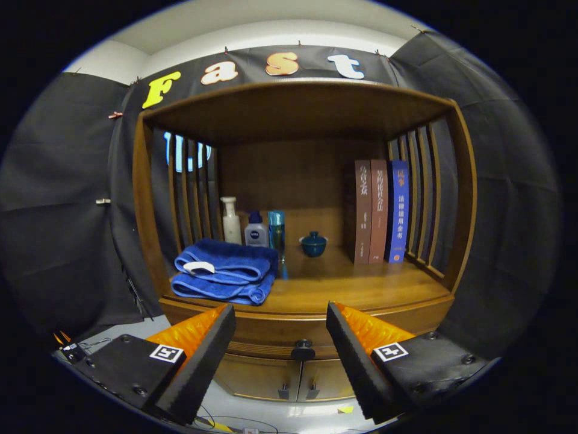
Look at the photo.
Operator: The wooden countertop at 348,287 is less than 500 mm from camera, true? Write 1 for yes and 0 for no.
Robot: 1
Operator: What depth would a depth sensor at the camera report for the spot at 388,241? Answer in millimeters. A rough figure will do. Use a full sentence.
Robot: The distance from the camera to the spot at 388,241 is 431 mm.
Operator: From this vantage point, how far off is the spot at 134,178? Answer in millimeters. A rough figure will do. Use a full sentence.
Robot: The spot at 134,178 appears at a camera distance of 265 mm.
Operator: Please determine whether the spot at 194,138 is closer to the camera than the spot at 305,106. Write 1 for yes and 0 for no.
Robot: 0
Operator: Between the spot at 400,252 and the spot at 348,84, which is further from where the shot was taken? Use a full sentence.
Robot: Of the spot at 348,84 and the spot at 400,252, the one with the larger depth is the spot at 400,252.
